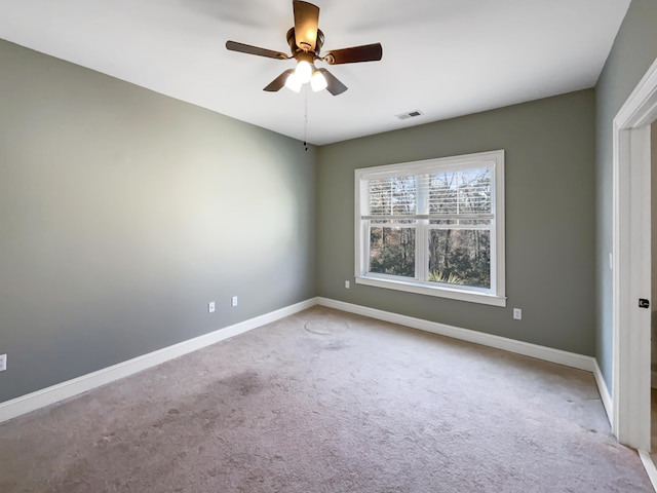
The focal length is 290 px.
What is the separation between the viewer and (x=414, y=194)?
3.94 metres

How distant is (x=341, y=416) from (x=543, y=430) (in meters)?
1.35

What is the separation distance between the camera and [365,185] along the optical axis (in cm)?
441

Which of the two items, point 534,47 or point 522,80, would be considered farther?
point 522,80

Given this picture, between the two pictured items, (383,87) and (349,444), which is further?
(383,87)

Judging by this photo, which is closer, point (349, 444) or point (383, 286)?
point (349, 444)

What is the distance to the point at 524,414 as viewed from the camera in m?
2.14

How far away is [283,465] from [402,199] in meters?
3.29

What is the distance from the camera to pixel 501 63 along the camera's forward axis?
7.63 feet

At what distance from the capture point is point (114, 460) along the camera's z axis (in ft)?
5.65

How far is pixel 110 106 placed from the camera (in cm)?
254

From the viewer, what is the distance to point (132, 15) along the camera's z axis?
1.81m

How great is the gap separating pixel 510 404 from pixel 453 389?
1.34 feet

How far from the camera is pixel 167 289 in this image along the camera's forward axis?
9.84ft

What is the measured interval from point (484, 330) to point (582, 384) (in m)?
0.96

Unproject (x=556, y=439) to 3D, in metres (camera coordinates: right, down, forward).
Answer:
(1.47, 1.24, 1.90)

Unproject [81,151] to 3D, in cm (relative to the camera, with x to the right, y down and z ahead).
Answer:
(-201, -77, 240)

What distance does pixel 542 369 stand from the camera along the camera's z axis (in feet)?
9.18

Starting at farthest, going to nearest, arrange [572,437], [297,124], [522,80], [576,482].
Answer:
[297,124] → [522,80] → [572,437] → [576,482]

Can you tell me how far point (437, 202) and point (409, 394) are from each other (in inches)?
91.6

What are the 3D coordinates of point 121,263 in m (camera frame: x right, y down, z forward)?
(-1.86, 0.15, 2.65)

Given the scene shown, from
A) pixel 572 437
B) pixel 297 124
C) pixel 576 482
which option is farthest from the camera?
pixel 297 124

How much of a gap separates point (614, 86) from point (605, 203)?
0.83m
